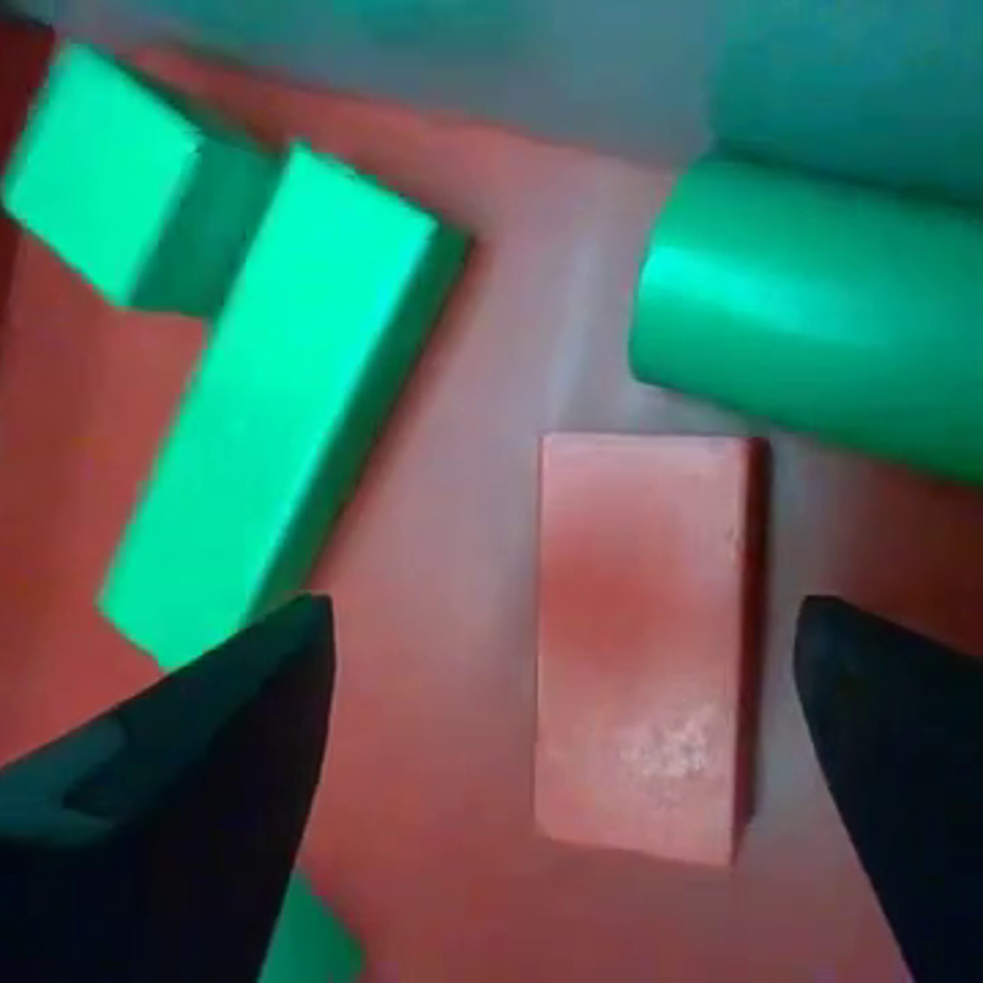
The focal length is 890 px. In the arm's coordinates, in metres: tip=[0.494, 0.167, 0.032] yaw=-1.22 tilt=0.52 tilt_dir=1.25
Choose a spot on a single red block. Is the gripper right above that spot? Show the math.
Single red block: pixel (651, 648)
Going straight down, the gripper lands at: (624, 620)
Error right in the image: about 0.003 m
Error up in the image: about -0.003 m
Image right, in the arm's axes = (cos(yaw), sin(yaw)) = (cos(-1.22), sin(-1.22)) = (0.344, -0.939)
Image up, in the arm's axes = (-sin(yaw), cos(yaw)) = (0.939, 0.344)
Move = error right * image right + error up * image up = 0.003 * (0.344, -0.939) + (-0.003) * (0.939, 0.344) = (-0.002, -0.004) m
Target = tip + move = (0.494, 0.167) + (-0.002, -0.004) = (0.492, 0.163) m
Length of the move = sqrt((-0.002)^2 + (-0.004)^2) = 0.004 m
Lined up (within 0.02 m)? 0.004 < 0.02, so yes
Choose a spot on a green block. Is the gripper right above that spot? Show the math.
Green block: pixel (282, 402)
Going straight down, the gripper lands at: (624, 620)
Error right in the image: about -0.058 m
Error up in the image: about 0.032 m
Image right, in the arm's axes = (cos(yaw), sin(yaw)) = (cos(-1.22), sin(-1.22)) = (0.344, -0.939)
Image up, in the arm's axes = (-sin(yaw), cos(yaw)) = (0.939, 0.344)
Move = error right * image right + error up * image up = -0.058 * (0.344, -0.939) + 0.032 * (0.939, 0.344) = (0.010, 0.065) m
Target = tip + move = (0.494, 0.167) + (0.010, 0.065) = (0.504, 0.232) m
Length of the move = sqrt(0.010^2 + 0.065^2) = 0.066 m
Lined up (within 0.02 m)? 0.066 >= 0.02, so no
